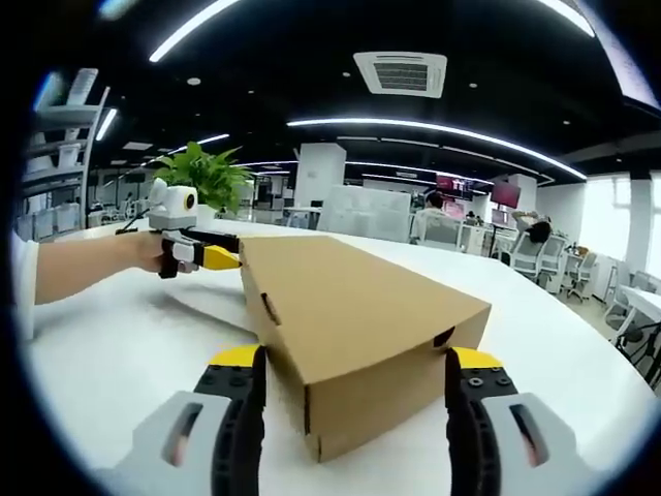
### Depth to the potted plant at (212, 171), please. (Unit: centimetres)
55.9 centimetres

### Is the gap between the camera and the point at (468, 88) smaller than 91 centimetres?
No

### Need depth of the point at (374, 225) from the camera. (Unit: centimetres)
105.5 centimetres

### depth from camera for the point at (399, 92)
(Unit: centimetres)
216.0 centimetres

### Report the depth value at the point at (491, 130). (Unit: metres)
2.695 metres

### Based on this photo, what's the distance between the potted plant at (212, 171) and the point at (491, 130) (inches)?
158.8 inches

